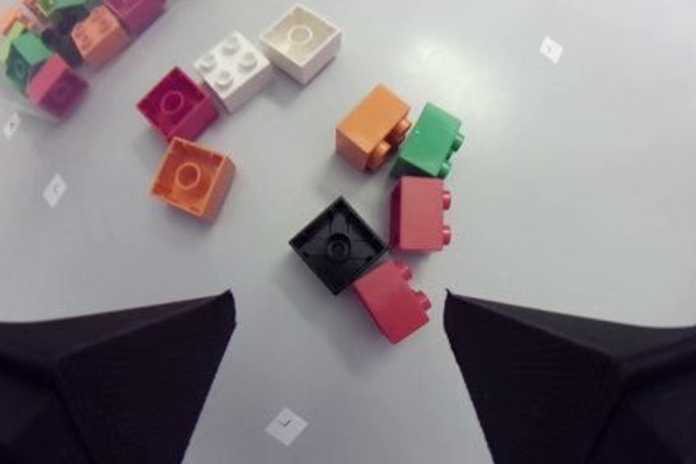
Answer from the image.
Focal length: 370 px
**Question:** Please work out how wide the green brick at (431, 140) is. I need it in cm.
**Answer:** 2.2

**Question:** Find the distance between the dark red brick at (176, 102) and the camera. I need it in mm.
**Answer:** 184

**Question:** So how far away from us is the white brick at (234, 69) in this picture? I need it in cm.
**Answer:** 18.2

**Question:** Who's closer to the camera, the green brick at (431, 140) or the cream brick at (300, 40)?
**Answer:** green brick

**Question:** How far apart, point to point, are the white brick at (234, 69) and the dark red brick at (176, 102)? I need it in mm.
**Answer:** 36

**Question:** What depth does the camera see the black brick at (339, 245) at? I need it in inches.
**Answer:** 6.6

